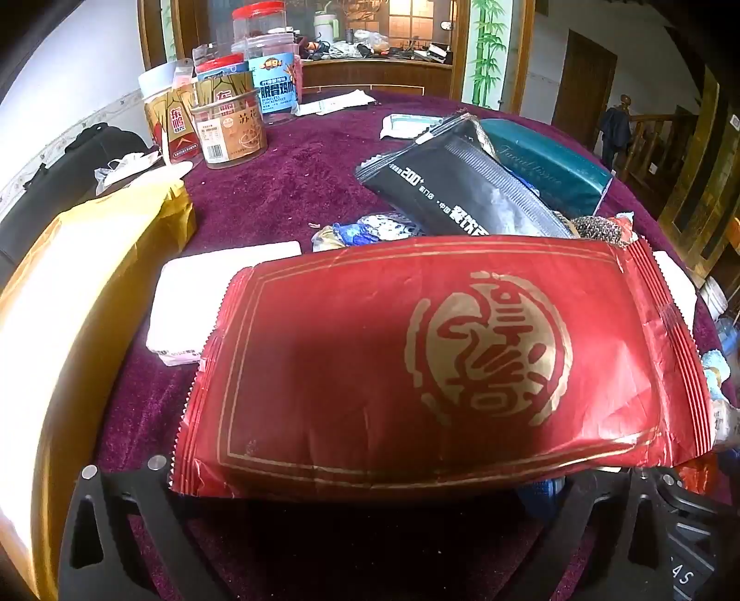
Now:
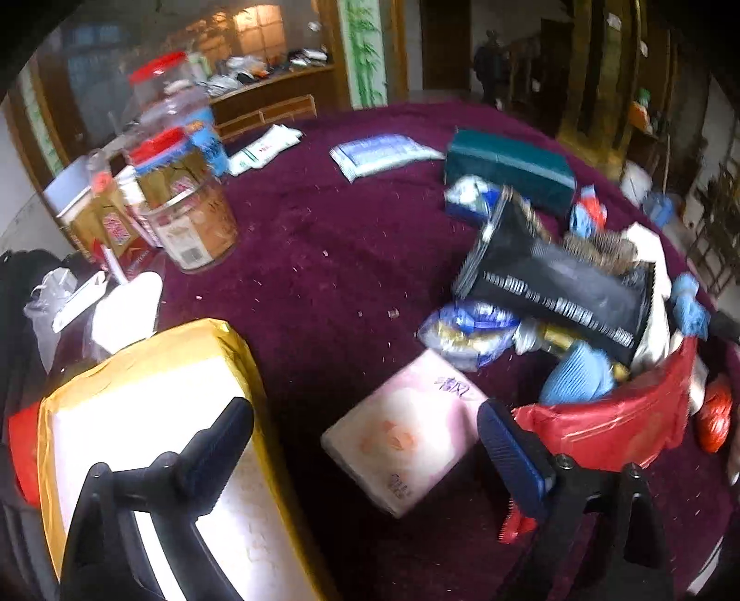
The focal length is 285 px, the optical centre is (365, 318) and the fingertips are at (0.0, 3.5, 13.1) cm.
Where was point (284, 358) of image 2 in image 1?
[215, 231]
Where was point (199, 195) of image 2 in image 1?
[234, 106]
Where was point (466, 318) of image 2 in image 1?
[354, 230]
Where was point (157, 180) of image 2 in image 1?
[206, 86]
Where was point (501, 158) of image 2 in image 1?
[522, 143]
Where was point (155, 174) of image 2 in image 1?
[206, 81]
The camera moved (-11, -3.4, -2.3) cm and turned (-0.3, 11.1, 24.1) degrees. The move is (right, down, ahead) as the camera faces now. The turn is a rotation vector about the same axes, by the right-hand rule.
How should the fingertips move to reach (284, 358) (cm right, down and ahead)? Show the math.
Same point in image 1: (215, 231)
Lens distortion: too large to triangulate
Estimated depth ~ 18.2 cm
Right of the camera ~ -5.4 cm
Down from the camera ~ 2.6 cm
From the fingertips = (right, down, depth) - fingertips = (-5.4, 2.6, 18.2) - (0.0, 3.5, 13.1) = (-5.4, -0.9, 5.1) cm
Between the fingers? no
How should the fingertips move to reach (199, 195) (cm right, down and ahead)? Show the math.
Same point in image 1: (234, 106)
Lens distortion: too large to triangulate
Estimated depth ~ 19.4 cm
Right of the camera ~ -14.1 cm
Down from the camera ~ -10.4 cm
From the fingertips = (right, down, depth) - fingertips = (-14.1, -10.4, 19.4) - (0.0, 3.5, 13.1) = (-14.1, -13.9, 6.3) cm
Between the fingers? no
